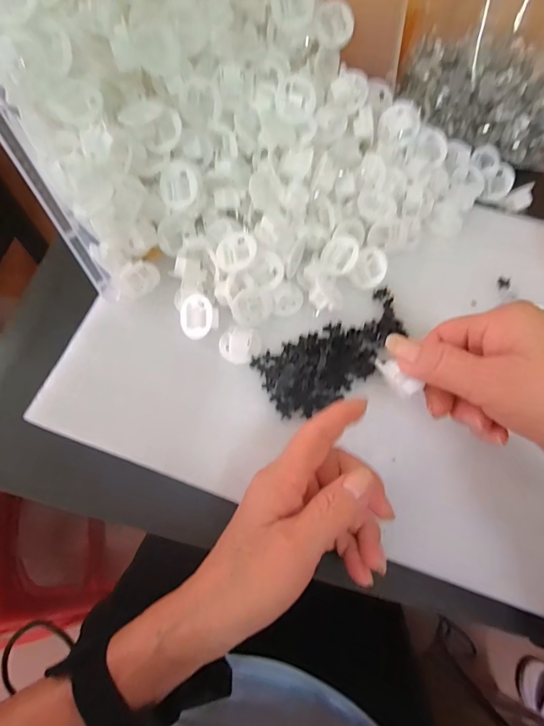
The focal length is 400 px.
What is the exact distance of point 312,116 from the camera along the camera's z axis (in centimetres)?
32.9

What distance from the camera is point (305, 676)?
1.202ft

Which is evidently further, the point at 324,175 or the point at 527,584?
the point at 324,175

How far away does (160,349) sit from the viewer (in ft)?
1.056

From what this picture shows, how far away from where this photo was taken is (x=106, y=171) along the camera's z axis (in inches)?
11.37

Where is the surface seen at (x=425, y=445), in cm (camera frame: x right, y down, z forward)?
(10.9, 5.9, 28.9)

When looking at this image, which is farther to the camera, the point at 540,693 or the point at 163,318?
the point at 540,693

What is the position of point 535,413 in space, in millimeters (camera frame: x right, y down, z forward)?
(120, 23, 187)

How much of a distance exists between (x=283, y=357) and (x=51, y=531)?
38.84 inches

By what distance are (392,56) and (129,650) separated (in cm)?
45.3

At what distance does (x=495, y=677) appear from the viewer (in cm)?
87.1

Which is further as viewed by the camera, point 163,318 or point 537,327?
point 163,318

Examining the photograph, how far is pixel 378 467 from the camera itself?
287mm

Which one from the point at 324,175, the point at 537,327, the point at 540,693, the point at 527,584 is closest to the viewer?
the point at 537,327

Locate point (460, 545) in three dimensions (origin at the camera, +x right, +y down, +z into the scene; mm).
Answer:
(126, 122, 270)

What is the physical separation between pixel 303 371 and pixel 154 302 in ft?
0.444

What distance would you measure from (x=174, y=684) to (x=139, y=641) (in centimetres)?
3.2

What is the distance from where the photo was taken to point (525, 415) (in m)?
0.190

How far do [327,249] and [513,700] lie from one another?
105.7 centimetres

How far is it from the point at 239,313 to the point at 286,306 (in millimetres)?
41

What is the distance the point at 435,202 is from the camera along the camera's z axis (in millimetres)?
368

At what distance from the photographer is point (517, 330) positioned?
20.0cm

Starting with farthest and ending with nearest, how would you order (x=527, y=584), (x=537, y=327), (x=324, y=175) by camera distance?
1. (x=324, y=175)
2. (x=527, y=584)
3. (x=537, y=327)
